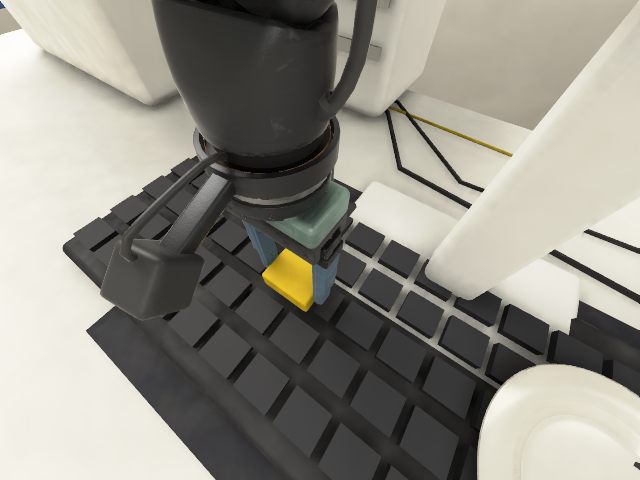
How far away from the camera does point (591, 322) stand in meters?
0.296

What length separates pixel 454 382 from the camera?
0.761 feet

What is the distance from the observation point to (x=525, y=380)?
0.218 meters

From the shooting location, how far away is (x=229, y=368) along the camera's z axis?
0.236 m

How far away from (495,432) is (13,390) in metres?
0.466

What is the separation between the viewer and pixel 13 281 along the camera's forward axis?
0.319 meters

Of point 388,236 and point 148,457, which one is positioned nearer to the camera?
point 148,457

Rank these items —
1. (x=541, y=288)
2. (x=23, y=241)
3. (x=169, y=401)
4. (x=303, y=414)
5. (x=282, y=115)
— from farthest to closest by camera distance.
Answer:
1. (x=23, y=241)
2. (x=541, y=288)
3. (x=169, y=401)
4. (x=303, y=414)
5. (x=282, y=115)

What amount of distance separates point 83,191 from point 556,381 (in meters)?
0.666

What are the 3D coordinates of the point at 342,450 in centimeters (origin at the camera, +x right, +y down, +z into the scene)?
(1.9, 17.7, 20.5)

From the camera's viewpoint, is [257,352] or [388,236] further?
[388,236]

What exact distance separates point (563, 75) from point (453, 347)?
1422 millimetres

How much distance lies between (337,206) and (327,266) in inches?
1.88

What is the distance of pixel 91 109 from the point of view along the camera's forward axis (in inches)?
20.98

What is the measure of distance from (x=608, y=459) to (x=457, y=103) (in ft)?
5.013

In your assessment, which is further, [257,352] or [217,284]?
[217,284]

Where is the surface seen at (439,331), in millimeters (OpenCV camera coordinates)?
(131, 100, 266)

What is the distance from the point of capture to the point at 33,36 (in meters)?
0.636

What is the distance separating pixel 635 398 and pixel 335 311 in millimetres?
275

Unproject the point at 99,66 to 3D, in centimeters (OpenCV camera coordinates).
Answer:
(-47.5, -37.4, 52.5)

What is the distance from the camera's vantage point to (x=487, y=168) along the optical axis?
0.444 m

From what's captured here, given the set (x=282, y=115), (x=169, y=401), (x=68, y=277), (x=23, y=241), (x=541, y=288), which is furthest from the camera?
(x=23, y=241)

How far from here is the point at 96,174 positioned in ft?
1.397
